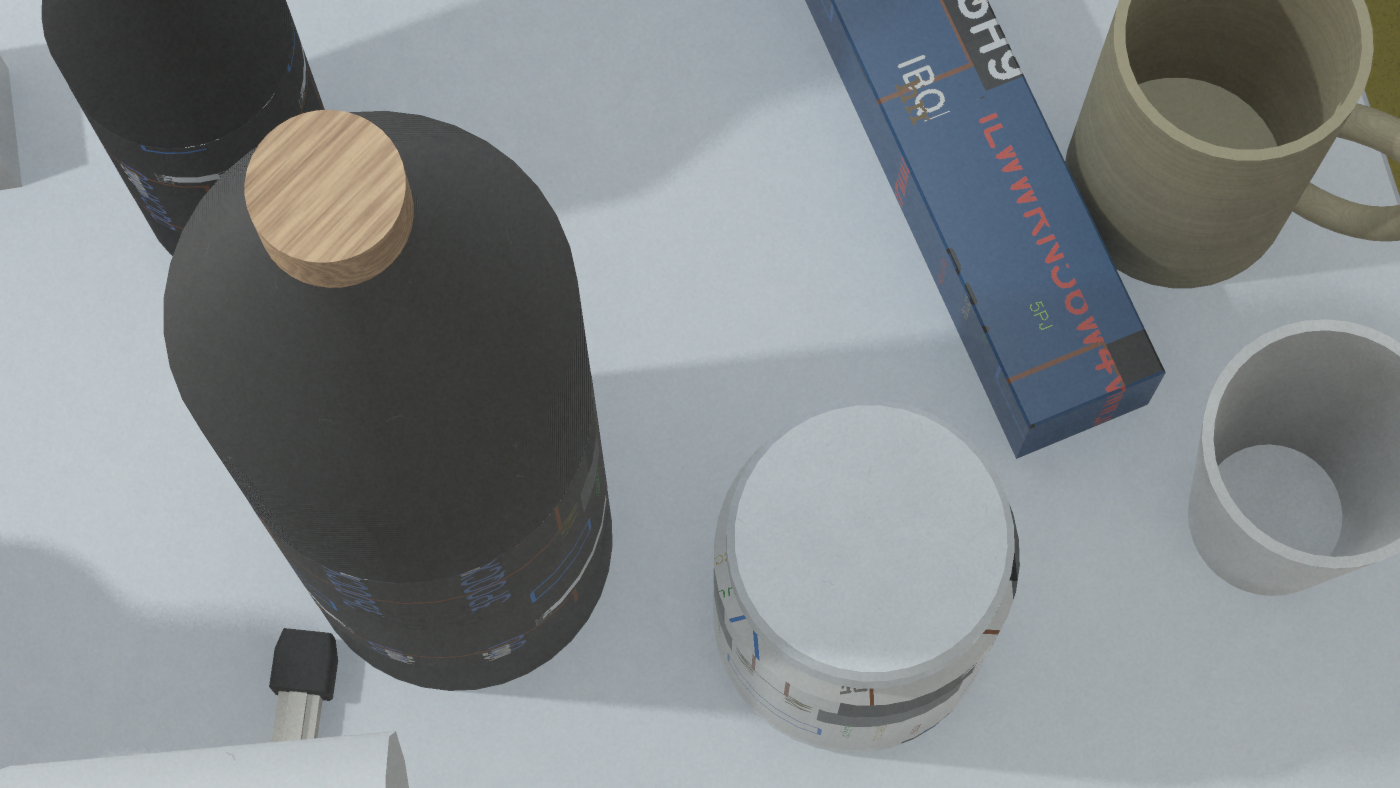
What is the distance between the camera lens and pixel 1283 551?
764 millimetres

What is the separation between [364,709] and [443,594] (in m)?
0.142

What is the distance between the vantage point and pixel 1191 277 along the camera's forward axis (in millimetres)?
863

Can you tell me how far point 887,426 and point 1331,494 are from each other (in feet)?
0.558

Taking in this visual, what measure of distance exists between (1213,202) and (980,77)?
0.288ft

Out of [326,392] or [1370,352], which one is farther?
[1370,352]

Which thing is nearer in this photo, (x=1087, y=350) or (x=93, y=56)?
(x=93, y=56)

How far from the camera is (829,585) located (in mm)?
740

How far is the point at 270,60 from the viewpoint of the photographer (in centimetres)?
75.2

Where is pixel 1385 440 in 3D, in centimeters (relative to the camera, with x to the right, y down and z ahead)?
(18.7, 1.3, 81.2)

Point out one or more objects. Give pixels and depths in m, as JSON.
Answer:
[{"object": "plug", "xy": [302, 681], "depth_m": 0.831}, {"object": "cup", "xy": [1300, 459], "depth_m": 0.856}]

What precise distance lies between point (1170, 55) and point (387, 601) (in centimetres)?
30.0

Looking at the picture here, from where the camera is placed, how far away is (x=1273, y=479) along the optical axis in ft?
2.804

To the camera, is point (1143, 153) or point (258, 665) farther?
point (258, 665)

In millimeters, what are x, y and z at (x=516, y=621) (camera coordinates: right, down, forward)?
(-47, 59, 771)

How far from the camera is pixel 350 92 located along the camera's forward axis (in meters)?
0.890

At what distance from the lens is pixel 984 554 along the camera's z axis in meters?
0.742

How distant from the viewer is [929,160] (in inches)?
33.29
